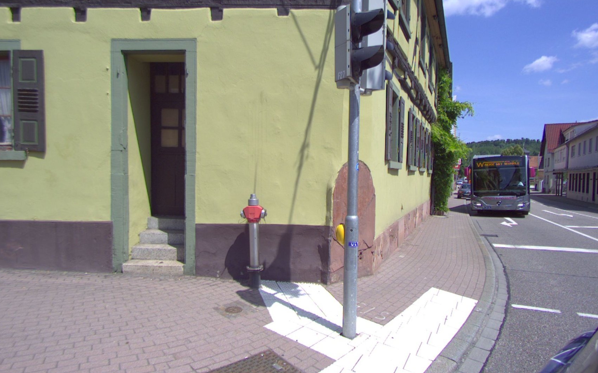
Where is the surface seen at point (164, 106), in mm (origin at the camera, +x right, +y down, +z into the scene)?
(-2337, -1338, 5920)

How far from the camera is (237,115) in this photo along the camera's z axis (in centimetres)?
487

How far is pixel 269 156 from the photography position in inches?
194

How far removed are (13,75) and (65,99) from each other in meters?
0.83

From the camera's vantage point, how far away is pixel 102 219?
4.86m

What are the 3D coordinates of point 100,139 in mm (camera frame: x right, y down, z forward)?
(-2872, -647, 4884)

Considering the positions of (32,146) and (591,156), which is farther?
(591,156)

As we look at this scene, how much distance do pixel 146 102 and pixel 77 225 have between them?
215 centimetres

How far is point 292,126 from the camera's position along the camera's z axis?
4887 mm

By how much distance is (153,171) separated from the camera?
19.4 ft

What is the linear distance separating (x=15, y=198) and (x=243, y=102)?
361cm

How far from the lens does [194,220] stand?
16.1 feet

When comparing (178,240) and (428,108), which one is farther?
(428,108)

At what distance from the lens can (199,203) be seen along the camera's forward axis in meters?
4.91

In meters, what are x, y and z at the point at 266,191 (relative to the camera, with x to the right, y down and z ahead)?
(-0.46, 0.07, 4.92)

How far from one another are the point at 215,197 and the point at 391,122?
134 inches

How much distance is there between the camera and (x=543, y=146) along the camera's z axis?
66379 millimetres

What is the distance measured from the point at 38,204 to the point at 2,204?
0.54 meters

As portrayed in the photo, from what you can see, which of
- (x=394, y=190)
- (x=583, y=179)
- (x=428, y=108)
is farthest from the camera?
(x=583, y=179)

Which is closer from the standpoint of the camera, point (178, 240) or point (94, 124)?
point (94, 124)

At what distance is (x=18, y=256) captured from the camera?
16.1 feet

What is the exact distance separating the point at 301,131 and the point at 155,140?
8.92 feet

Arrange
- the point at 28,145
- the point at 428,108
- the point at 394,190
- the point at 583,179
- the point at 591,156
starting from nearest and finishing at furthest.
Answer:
the point at 28,145
the point at 394,190
the point at 428,108
the point at 591,156
the point at 583,179
